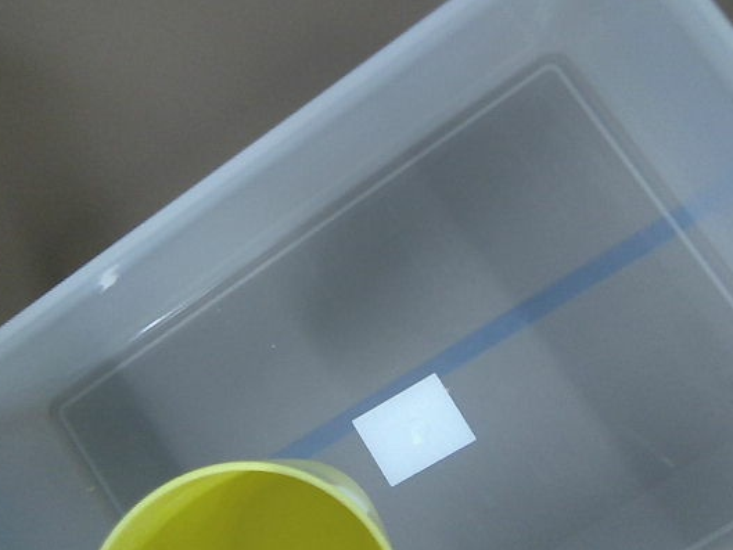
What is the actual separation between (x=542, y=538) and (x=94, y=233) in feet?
0.780

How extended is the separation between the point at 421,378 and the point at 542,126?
116mm

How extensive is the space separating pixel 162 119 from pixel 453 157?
132 mm

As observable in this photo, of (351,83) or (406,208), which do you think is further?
(406,208)

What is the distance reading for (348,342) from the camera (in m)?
0.279

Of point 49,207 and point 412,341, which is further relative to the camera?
point 49,207

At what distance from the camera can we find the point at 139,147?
0.958ft

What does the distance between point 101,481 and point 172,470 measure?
35 millimetres

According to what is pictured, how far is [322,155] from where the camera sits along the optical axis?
10.89 inches

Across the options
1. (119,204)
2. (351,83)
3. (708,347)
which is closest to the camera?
(351,83)

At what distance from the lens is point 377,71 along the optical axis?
0.788 feet

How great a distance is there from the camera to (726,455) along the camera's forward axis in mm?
258

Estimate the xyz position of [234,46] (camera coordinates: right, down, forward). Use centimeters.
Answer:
(-5.9, -10.2, 28.5)

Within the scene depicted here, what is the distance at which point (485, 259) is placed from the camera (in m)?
0.270

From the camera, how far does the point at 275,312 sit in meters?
0.283

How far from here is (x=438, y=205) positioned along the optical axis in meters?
0.273

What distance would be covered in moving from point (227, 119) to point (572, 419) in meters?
0.195

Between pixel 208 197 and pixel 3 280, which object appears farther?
pixel 3 280

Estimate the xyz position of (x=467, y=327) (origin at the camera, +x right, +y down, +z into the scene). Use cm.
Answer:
(4.2, 2.2, 27.1)

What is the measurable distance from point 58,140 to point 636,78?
0.256 m

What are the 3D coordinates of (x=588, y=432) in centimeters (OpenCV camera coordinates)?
(9.0, 6.4, 26.5)

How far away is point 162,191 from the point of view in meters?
0.291

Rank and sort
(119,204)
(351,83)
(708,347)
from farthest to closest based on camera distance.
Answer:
(119,204) → (708,347) → (351,83)
